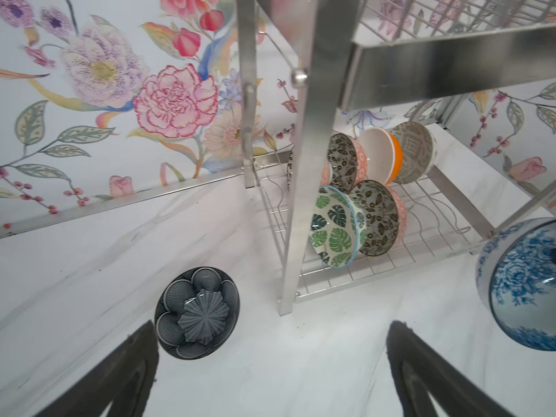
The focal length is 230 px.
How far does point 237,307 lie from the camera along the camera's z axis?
0.32 meters

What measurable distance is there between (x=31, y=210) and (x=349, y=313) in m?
0.64

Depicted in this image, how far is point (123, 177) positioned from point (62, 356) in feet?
1.00

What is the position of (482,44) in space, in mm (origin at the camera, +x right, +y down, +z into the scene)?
(99, -75, 114)

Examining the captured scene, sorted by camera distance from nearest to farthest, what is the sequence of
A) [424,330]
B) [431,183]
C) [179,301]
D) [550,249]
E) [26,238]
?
[550,249], [179,301], [424,330], [26,238], [431,183]

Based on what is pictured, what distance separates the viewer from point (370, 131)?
46.3 cm

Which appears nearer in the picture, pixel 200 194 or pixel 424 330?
pixel 424 330

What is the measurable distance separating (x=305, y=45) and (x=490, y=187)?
66.0 cm

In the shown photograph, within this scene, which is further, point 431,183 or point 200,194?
point 431,183

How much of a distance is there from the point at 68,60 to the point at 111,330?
0.38 meters

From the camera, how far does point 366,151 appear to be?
475 mm

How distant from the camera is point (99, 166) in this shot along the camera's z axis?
1.499ft

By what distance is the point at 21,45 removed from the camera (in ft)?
1.01

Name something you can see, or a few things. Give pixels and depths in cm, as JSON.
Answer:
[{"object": "black bowl", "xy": [197, 313], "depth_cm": 35.6}]

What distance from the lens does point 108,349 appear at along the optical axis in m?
0.34

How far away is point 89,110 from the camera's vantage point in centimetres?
39.0

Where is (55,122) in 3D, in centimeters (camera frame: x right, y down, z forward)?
(-37.3, -13.6, 38.1)

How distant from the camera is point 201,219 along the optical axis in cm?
47.1
